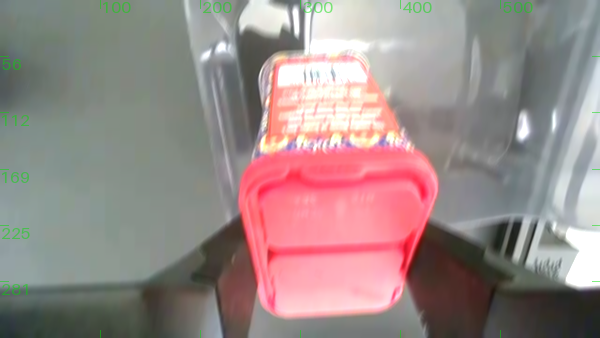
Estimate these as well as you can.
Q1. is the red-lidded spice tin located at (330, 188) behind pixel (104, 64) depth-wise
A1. no

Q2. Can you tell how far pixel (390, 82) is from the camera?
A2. It's about 0.190m away.

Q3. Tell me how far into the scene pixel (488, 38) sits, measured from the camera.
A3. Roughly 0.188m.

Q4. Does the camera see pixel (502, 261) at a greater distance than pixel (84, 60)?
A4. no

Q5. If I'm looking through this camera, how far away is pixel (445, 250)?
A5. Depth: 0.076m.

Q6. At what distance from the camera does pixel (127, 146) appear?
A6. It's roughly 0.182m from the lens.

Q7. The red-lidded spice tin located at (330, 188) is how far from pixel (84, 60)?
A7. 0.167m or so.

